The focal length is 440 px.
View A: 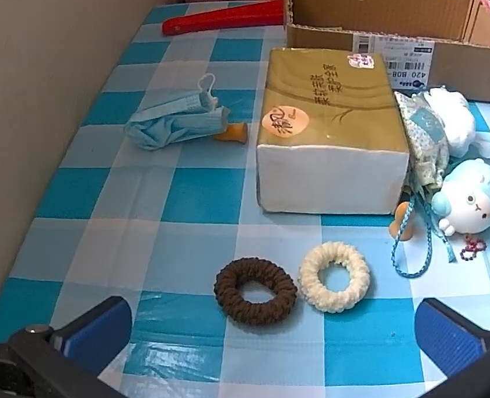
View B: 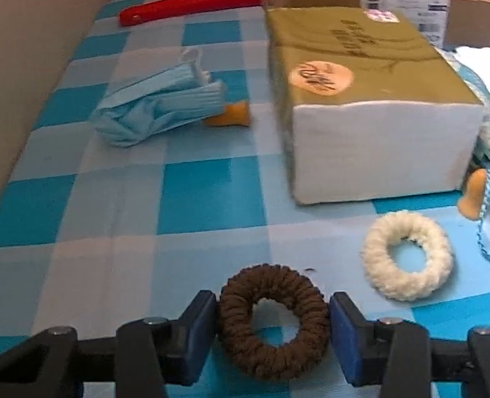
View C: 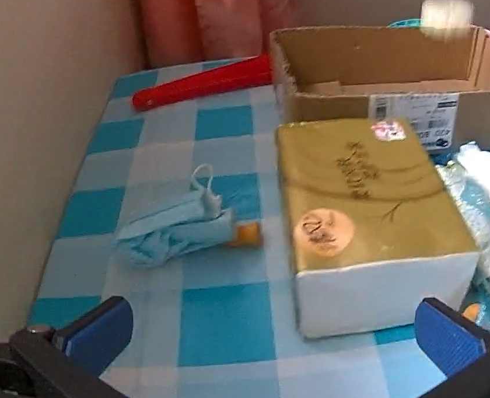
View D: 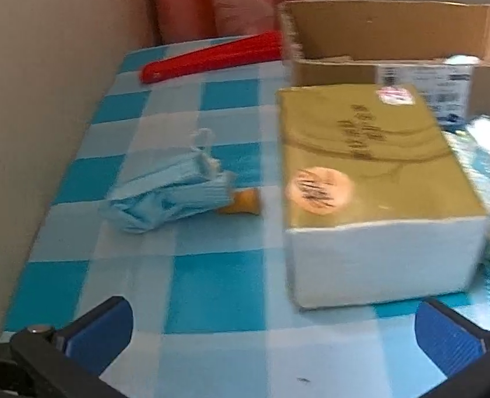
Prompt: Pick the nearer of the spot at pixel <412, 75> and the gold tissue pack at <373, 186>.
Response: It's the gold tissue pack at <373, 186>.

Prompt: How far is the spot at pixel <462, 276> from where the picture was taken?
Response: The depth is 8.0 inches.

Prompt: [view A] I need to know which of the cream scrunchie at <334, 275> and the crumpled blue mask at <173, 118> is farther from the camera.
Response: That would be the crumpled blue mask.

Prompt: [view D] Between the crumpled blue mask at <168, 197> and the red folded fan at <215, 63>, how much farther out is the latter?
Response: Around 7.5 inches deeper.

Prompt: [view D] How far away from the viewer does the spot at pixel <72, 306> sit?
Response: 9.5 inches.

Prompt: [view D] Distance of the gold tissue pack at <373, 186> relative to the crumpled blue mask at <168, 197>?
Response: My estimate is 4.9 inches.

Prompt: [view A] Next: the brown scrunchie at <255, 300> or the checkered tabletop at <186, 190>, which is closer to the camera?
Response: Closer: the brown scrunchie

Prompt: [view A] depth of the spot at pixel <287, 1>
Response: 15.4 inches from the camera.

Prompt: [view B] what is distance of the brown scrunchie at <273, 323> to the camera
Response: 6.9 inches, roughly.

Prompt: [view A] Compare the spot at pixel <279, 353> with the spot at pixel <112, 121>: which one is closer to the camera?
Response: The spot at pixel <279, 353>.

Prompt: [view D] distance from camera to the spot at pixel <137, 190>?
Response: Looks like 10.2 inches.

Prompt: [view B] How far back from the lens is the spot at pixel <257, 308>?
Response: Looks like 7.1 inches.

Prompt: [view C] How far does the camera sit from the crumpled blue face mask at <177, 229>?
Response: Roughly 10.7 inches.

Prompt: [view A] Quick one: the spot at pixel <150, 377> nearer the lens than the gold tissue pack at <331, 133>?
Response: yes

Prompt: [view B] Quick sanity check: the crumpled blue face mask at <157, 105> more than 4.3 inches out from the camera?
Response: yes

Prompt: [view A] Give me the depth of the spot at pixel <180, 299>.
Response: Roughly 10.3 inches.

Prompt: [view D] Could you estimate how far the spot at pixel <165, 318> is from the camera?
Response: The depth is 9.1 inches.

